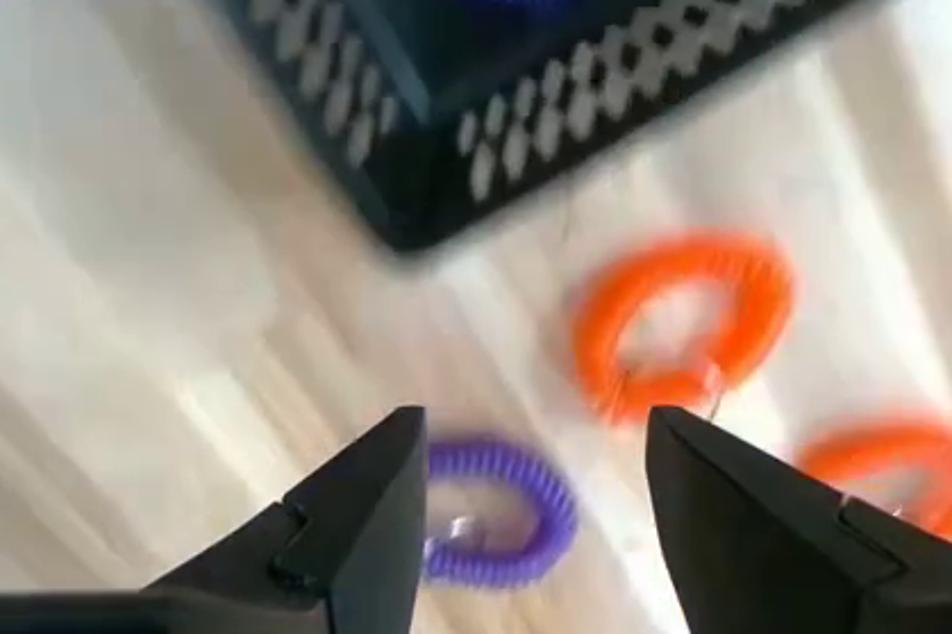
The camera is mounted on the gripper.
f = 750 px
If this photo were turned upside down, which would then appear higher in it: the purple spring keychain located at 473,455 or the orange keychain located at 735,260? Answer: the purple spring keychain
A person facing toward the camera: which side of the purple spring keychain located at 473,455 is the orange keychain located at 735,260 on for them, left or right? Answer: left
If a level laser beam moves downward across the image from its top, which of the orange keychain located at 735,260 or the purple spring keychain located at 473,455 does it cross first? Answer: the orange keychain
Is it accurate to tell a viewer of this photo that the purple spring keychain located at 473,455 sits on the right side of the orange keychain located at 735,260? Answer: no
